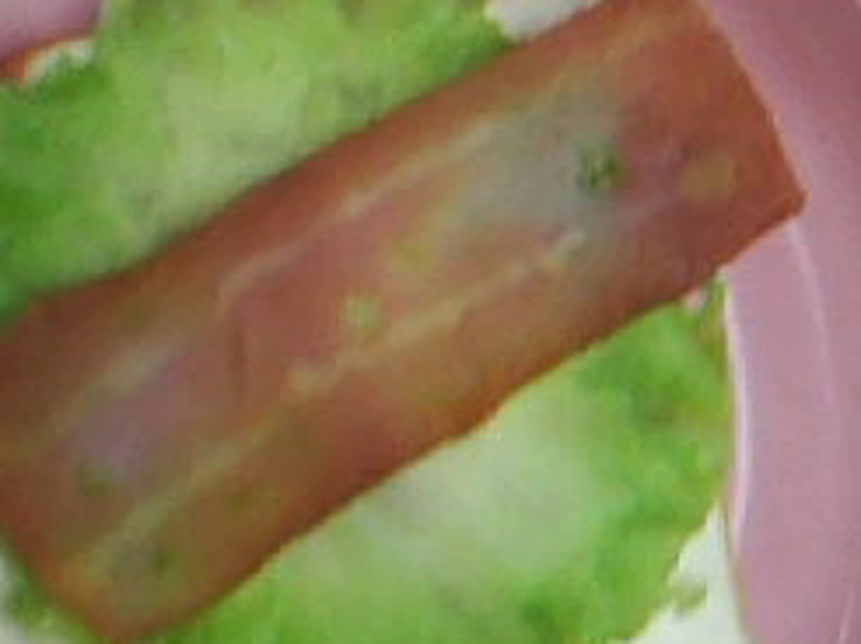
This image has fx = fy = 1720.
Question: To centre the pinched strip in the photo, should the camera be panned right or left?
Answer: Left.

Question: Using clock directions with 12 straight ahead, is the pinched strip nearer 3 o'clock or 9 o'clock for someone in front of the camera facing it?
Answer: 3 o'clock.

